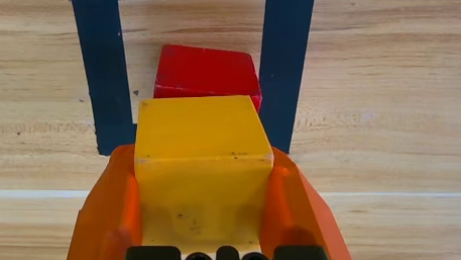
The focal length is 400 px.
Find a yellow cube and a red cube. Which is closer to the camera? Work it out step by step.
Yellow cube: pixel (204, 152), depth: about 11.9 cm
Red cube: pixel (190, 71), depth: about 15.7 cm
Compare the depths: 11.9 < 15.7
Closer to the camera: yellow cube
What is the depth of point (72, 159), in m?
0.219
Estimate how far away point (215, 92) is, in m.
0.145
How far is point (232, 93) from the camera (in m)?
0.146
